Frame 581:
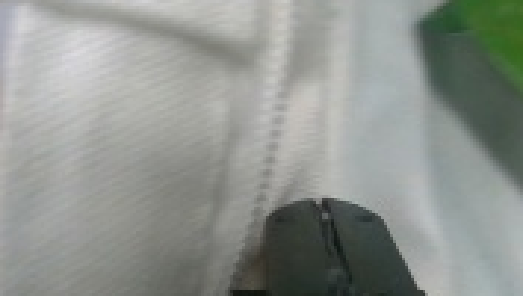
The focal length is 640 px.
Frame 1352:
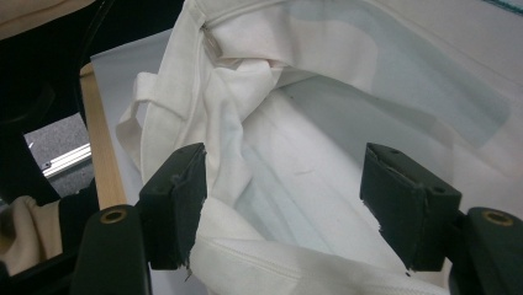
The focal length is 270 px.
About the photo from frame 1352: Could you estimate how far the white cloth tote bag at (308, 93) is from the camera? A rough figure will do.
11 inches, roughly.
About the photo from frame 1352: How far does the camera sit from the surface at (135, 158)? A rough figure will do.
Approximately 10 inches.
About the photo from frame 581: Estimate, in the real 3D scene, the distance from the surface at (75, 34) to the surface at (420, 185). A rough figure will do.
About 3 inches.
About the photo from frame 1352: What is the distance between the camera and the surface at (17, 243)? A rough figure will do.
It's 11 inches away.
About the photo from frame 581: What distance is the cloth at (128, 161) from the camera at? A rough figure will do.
It's roughly 4 inches from the lens.
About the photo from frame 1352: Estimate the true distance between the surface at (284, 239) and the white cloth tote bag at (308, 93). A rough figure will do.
Straight line: 6 inches.
